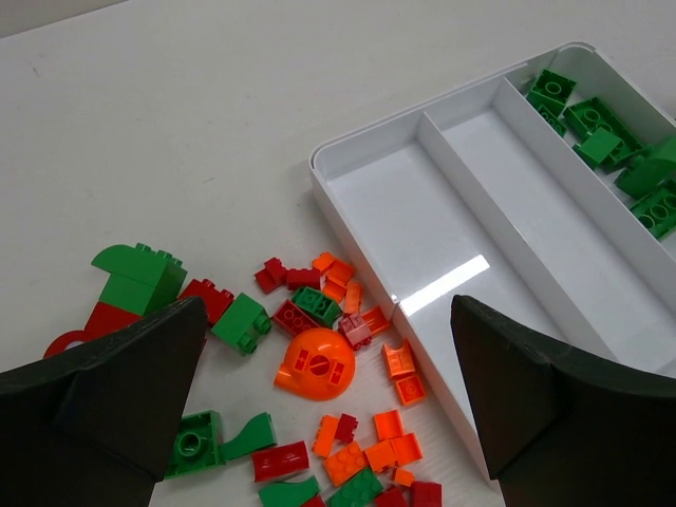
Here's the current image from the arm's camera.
**Question:** Which side edge of the frame is the small green square brick at column 132, row 296 farthest from: left or right?
a: right
b: left
**Answer:** a

**Question:** If I slice the image with a vertical cut through the gripper, which piece, left or right, would not contain the green lego at column 243, row 324?
a: left
b: right
**Answer:** b

**Question:** To increase the gap between the small green square brick at column 132, row 296 and the green lego at column 243, row 324 by moving only the small green square brick at column 132, row 296, do I sweep it left or right in the image?
a: left
b: right
**Answer:** a

